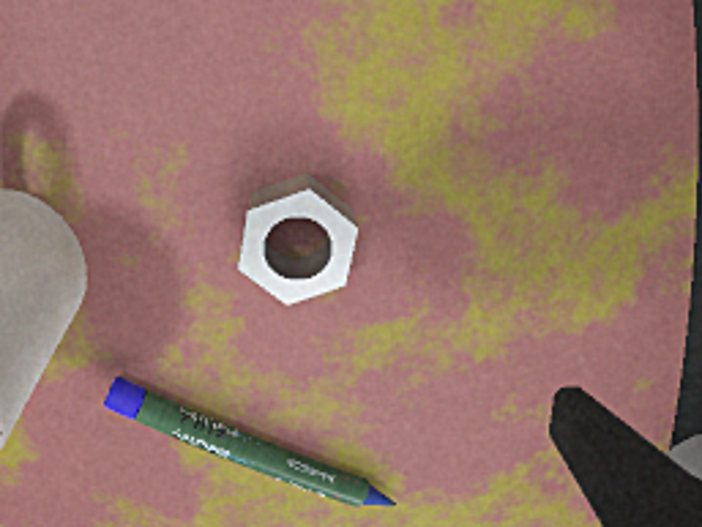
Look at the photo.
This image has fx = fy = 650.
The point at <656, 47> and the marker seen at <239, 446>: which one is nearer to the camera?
The point at <656, 47>.
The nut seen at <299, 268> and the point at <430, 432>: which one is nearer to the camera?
The nut seen at <299, 268>.
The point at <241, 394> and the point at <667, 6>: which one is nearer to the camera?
The point at <667, 6>.
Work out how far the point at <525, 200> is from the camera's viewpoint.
24.9 cm.
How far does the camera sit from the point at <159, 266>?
24.4 cm.
